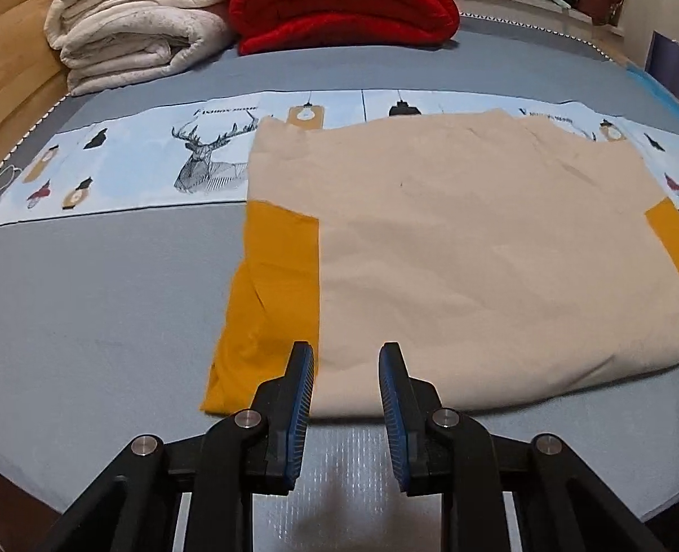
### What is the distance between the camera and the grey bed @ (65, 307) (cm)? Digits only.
31.7

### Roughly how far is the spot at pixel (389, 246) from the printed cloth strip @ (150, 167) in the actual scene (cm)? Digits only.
40.4

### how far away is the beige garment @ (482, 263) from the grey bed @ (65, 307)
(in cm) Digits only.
45.3

